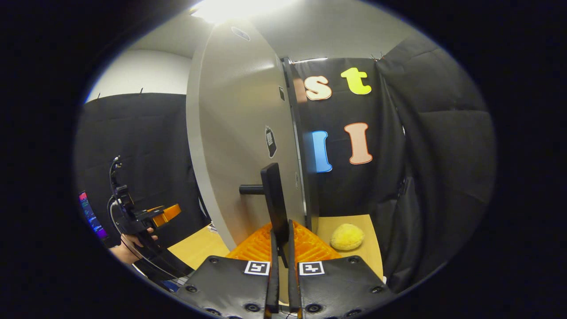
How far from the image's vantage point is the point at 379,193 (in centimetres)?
79.4

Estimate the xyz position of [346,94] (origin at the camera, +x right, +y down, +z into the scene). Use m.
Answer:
(0.404, -0.509, 0.761)

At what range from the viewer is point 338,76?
2.450 feet

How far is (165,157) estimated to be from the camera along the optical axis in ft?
3.248

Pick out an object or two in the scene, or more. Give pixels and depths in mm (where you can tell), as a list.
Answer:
- yellow ball [347,236]: 484 mm
- cabinet door [241,133]

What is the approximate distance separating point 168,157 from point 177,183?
11.85 inches

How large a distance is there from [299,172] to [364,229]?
1.970ft

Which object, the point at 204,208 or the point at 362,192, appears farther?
the point at 204,208

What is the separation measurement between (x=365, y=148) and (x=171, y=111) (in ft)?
6.011

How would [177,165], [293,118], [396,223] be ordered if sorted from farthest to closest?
[177,165] > [396,223] > [293,118]

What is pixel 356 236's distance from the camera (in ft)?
1.537

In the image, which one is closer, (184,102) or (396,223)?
(396,223)

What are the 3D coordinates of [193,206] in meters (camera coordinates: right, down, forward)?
(-0.904, 0.490, 1.132)

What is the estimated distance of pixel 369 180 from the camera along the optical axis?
2.665 feet

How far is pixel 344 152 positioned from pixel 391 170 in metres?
0.350

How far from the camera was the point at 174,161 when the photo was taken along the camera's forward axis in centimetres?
106.8

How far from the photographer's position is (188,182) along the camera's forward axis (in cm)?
115.1

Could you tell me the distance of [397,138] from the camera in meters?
0.646
